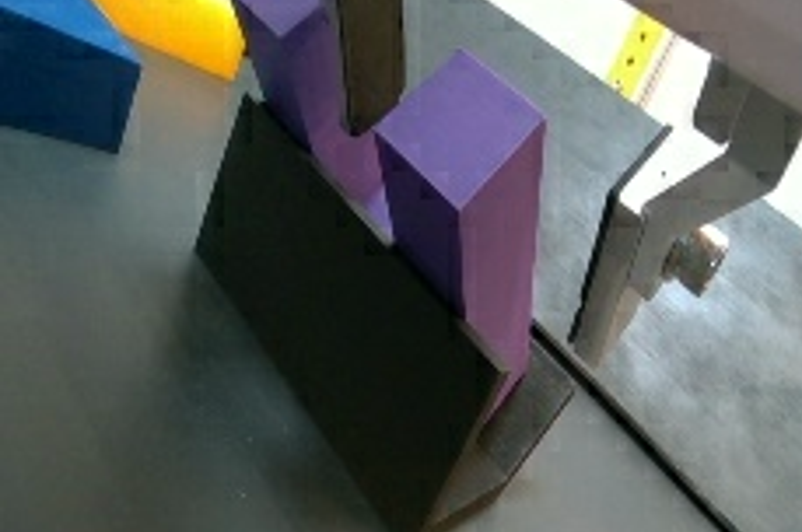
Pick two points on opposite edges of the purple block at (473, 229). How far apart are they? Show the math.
Physical size ~ 3.9 cm
Edge pixels: (393, 224), (533, 234)
Apparent size = sqrt((533 - 393)**2 + (234 - 224)**2) = 140 px
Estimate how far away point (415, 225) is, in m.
0.143
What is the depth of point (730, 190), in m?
0.088
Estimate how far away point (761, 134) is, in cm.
8.2
